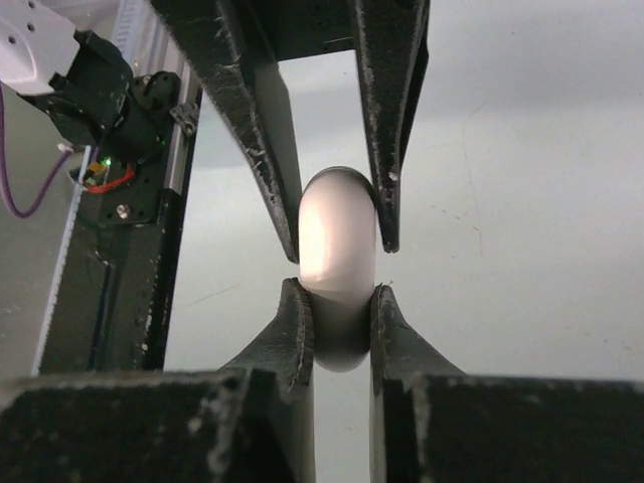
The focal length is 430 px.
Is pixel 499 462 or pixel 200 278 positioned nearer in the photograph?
pixel 499 462

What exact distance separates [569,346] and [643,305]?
0.07 m

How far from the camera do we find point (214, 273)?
1.486 feet

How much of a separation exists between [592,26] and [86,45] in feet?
1.64

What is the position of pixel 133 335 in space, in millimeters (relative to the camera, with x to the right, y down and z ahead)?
(-191, 96, 450)

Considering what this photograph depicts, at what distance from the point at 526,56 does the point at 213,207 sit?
14.67 inches

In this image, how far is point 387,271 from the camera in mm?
408

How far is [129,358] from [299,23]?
39.8 cm

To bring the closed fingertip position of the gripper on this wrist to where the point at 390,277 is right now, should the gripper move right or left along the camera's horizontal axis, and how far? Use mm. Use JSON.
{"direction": "right", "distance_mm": 56}

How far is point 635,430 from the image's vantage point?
0.03 metres

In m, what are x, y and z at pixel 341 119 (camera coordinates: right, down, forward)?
(0.022, -0.134, 0.475)

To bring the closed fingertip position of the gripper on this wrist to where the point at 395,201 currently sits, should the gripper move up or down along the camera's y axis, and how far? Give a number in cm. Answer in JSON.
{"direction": "up", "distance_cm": 3.0}

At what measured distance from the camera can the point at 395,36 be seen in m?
0.11

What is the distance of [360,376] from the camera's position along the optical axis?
0.07 m

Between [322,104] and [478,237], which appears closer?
[478,237]

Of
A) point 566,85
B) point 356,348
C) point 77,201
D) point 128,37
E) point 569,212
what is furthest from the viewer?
point 128,37

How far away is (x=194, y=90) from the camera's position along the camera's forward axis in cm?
55.1

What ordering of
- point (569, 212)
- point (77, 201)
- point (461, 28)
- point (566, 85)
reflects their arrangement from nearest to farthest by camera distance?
point (569, 212)
point (566, 85)
point (461, 28)
point (77, 201)

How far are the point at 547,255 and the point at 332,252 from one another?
0.32 m

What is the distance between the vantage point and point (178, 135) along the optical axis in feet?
1.72

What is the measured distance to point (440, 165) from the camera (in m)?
0.43

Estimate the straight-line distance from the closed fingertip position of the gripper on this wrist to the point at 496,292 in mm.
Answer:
272

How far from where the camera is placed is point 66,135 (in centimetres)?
43.5

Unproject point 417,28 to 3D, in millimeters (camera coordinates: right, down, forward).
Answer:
(24, -53, 106)

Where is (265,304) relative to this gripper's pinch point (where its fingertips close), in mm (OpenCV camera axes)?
(-64, 44, 279)

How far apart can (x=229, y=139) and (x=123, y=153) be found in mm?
115

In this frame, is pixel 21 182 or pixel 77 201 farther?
pixel 21 182
